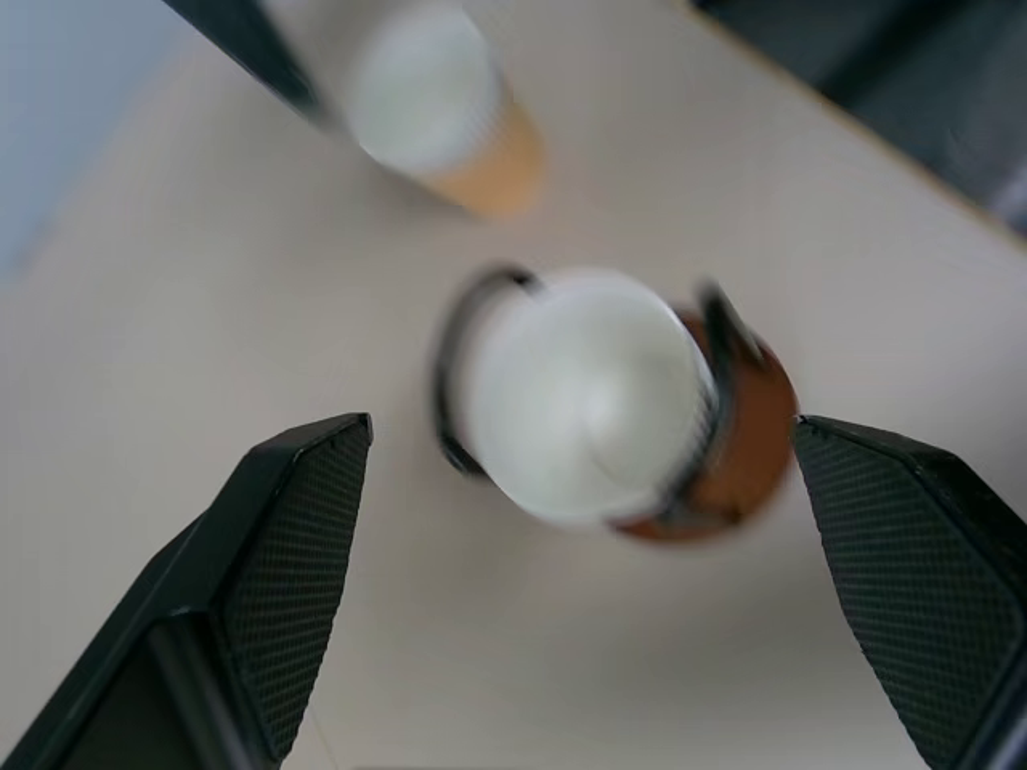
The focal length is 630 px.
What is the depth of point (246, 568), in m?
0.061
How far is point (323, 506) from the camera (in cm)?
8.1
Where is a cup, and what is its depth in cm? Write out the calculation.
Position in the image: (434, 111)
Endpoints: (373, 158), (505, 82)
Span in pixels = √((505 - 373)² + (158 - 82)²) = 152 px
True span ≈ 6.5 cm
Distance from the camera = focal length × true span / span in pixels = 630 × 6.5 / 152 = 26.9 cm
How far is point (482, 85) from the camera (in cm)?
25.3
